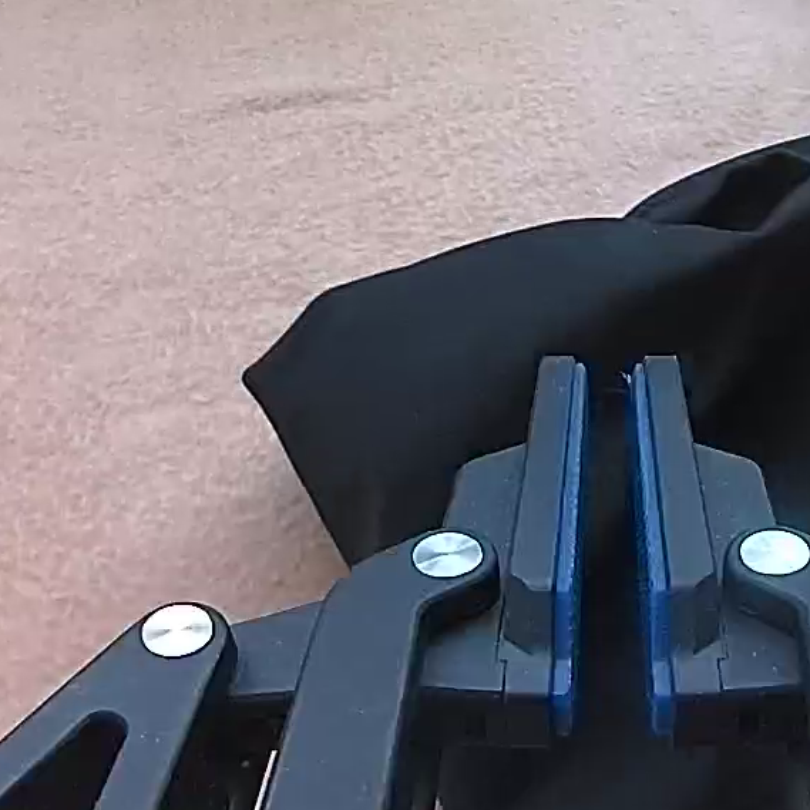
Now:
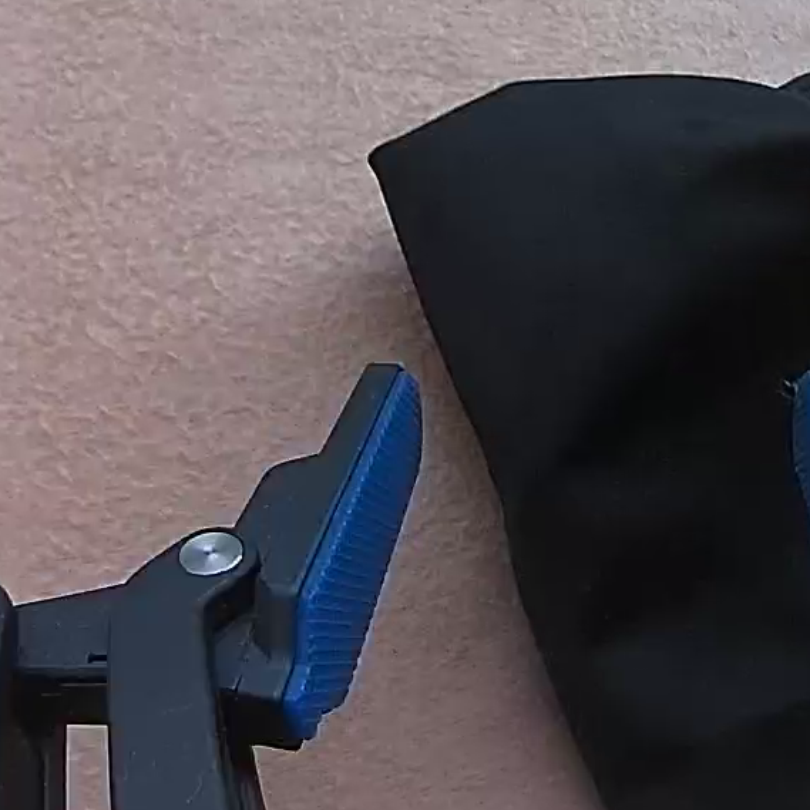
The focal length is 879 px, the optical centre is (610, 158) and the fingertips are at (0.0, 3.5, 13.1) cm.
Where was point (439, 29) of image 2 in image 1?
[279, 251]
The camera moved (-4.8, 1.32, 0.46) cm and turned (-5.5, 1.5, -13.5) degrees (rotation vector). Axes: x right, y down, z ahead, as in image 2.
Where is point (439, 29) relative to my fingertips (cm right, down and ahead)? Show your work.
Same point in image 1: (279, 251)
Lens distortion: too large to triangulate
Depth ≈ 19.8 cm
Right of the camera = (x - centre x) * depth / focal length = (439 - 610) * 19.8 / 879 = -3.9 cm
Down from the camera = (y - centre y) * depth / focal length = (29 - 158) * 19.8 / 879 = -2.9 cm
Offset = (right, down, depth) - fingertips = (-3.9, -2.9, 19.8) - (0.0, 3.5, 13.1) = (-3.9, -6.4, 6.7) cm
Between the fingers? no
